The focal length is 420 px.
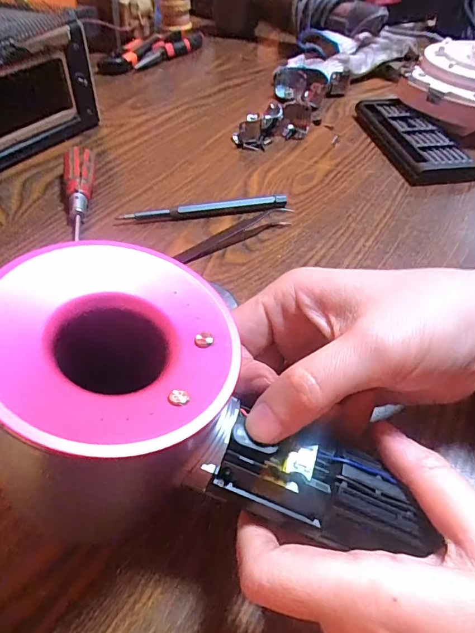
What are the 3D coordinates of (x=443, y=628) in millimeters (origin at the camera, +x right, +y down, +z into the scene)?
(55, 84, 113)

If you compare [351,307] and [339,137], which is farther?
[339,137]

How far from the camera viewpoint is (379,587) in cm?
11.9

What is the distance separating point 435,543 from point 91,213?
12.42 inches

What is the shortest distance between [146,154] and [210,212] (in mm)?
122

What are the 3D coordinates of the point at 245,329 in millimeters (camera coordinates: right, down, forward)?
(3, 5, 167)

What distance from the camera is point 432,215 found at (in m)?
0.36

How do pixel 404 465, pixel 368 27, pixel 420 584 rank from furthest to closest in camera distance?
pixel 368 27
pixel 404 465
pixel 420 584

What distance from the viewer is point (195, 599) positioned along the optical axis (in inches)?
6.54

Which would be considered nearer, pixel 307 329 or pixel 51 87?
pixel 307 329

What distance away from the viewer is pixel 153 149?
420 millimetres

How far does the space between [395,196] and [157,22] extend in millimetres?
484

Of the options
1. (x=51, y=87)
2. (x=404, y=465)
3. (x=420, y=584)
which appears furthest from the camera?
(x=51, y=87)

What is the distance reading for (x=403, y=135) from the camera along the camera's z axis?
43.2 centimetres

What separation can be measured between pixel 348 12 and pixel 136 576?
2.244 feet

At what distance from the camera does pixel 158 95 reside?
20.08 inches

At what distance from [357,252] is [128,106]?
332 mm

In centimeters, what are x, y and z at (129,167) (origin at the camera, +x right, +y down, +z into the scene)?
(-10.0, -13.9, 39.3)

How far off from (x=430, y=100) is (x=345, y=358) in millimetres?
435

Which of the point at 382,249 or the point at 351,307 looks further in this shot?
the point at 382,249

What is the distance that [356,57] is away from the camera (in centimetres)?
54.8

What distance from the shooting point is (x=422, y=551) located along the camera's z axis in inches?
5.51

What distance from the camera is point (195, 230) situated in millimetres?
333
